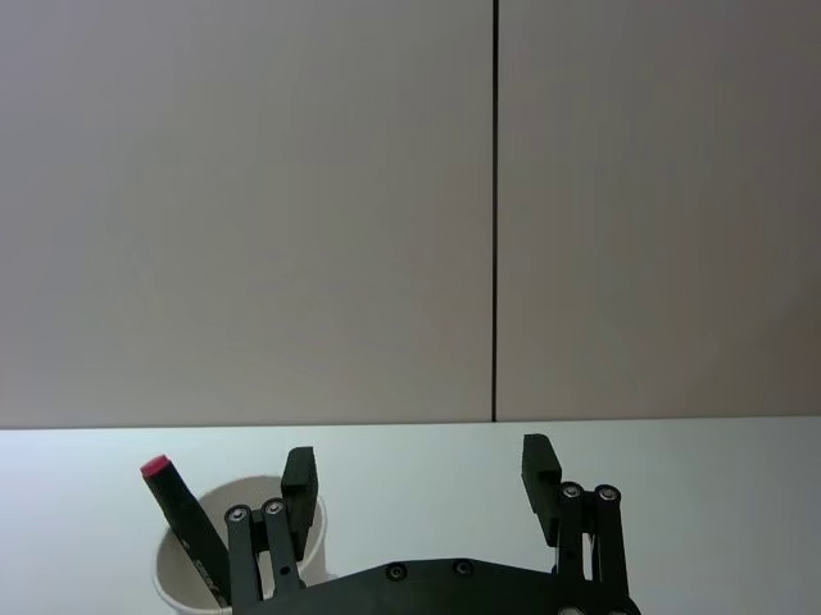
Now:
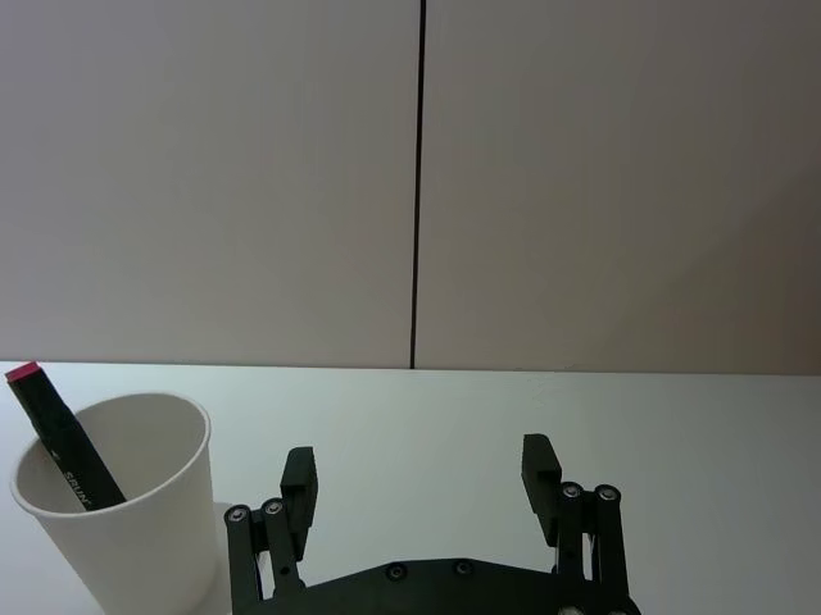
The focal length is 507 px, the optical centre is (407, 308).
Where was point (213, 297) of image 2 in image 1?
[297, 361]
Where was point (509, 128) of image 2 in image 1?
[585, 184]
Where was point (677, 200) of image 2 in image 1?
[764, 240]
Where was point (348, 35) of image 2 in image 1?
[422, 110]
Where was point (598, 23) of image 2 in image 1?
[671, 77]
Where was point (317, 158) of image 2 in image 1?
[395, 225]
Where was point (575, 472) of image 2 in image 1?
[679, 530]
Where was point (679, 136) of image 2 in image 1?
[762, 177]
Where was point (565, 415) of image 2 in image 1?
[658, 467]
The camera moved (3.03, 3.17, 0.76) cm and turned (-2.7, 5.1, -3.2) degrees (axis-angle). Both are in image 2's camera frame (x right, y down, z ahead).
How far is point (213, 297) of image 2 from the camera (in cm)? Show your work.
Same point in image 1: (297, 361)
Lens distortion: small
Corrected for the turn = (297, 361) rotated by (2.7, -5.1, 3.2) degrees = (247, 330)
Shift in x = 247 - 213 = 34 px
Pixels from centre = 247 - 407 = -160 px
Depth = (focal length × move right - pixels from centre × move ahead) / shift = (507 × 3.03 - (-160) × 0.76) / 34 = (1536.21 - (-121.6)) / 34 = 1657.81 / 34 = 48.8 cm
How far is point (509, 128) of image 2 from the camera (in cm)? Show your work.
Same point in image 1: (585, 184)
Lens distortion: small
Corrected for the turn = (585, 184) rotated by (2.7, -5.1, 3.2) degrees = (545, 171)
Shift in y = 171 - 128 = 43 px
Pixels from centre = 171 - 308 = -137 px
Depth = (focal length × move down - pixels from centre × move ahead) / shift = (507 × 3.17 - (-137) × 0.76) / 43 = (1607.19 - (-104.12)) / 43 = 1711.31 / 43 = 39.8 cm
